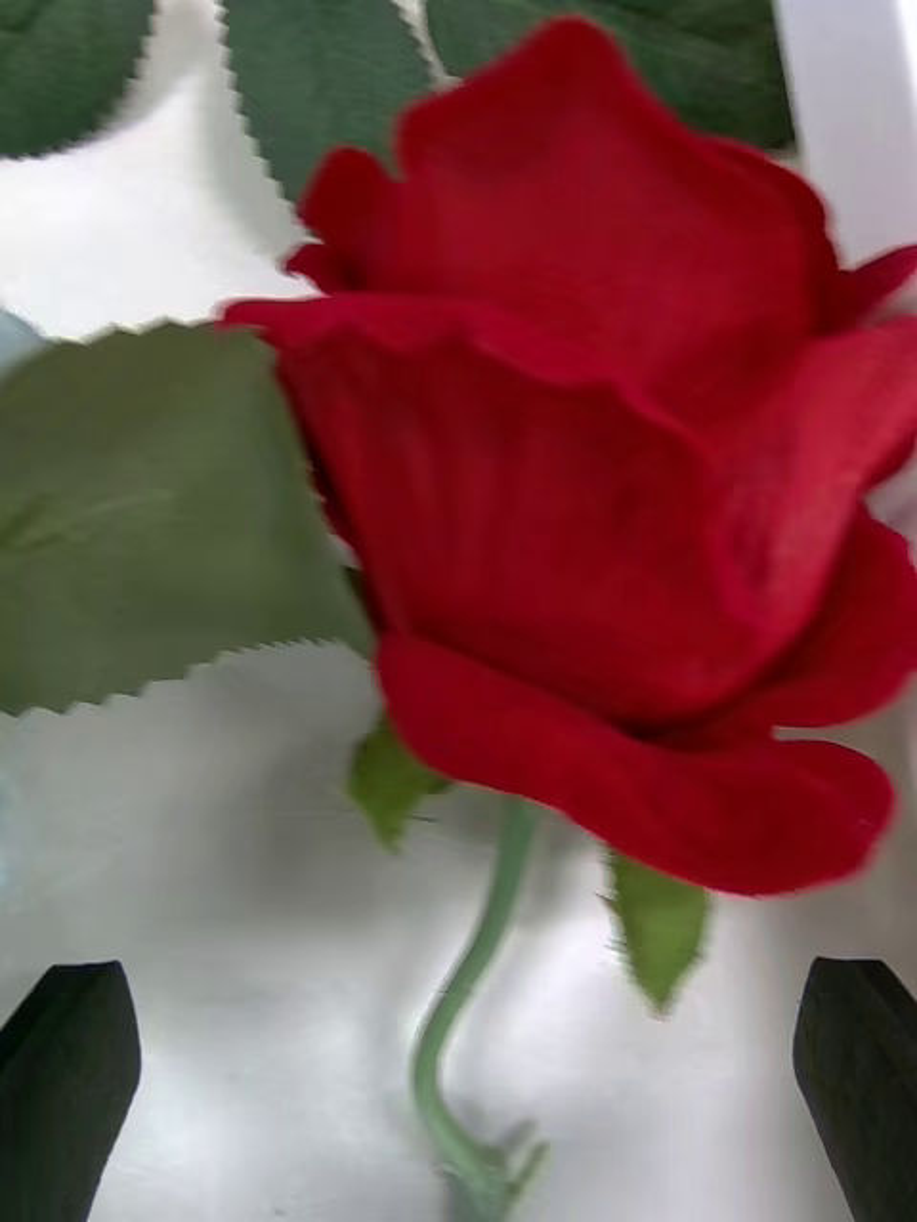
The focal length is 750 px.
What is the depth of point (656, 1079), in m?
0.12
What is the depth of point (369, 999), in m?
0.12
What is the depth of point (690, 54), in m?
0.12
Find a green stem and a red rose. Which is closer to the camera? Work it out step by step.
Green stem: at (488, 1180), depth ≈ 11.8 cm
Red rose: at (600, 447), depth ≈ 6.2 cm
Compare the depths: 6.2 < 11.8
Closer to the camera: red rose
